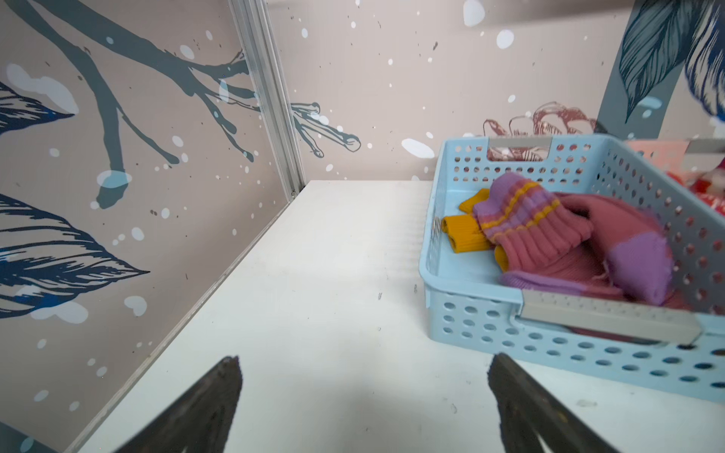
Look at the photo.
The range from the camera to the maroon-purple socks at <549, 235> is 22.5 cm.
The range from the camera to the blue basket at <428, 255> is 19.6 cm.
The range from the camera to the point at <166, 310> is 32.4 cm.
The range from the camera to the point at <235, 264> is 42.9 cm.
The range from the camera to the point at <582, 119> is 41.0 cm.
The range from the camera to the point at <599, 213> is 21.3 cm.
